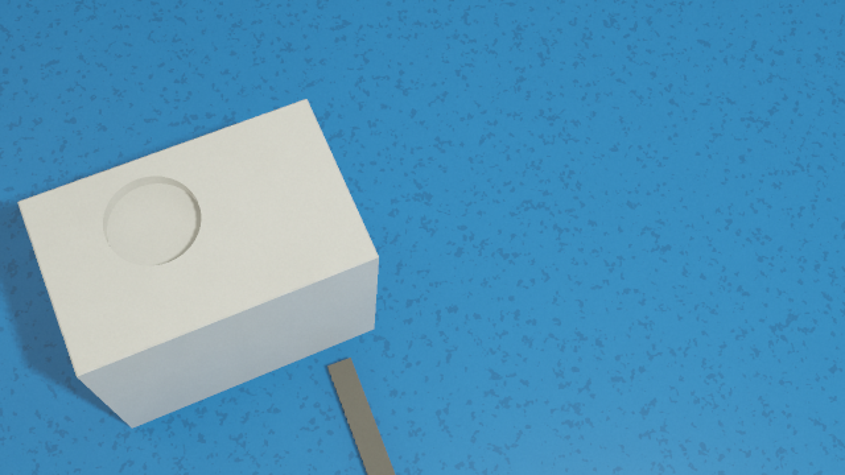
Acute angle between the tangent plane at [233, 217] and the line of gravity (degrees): 90°
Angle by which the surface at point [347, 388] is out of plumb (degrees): 90°
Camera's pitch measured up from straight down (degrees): 21°
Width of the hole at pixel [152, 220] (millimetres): 27mm
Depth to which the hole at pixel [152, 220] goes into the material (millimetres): 5mm
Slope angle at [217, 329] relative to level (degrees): 90°
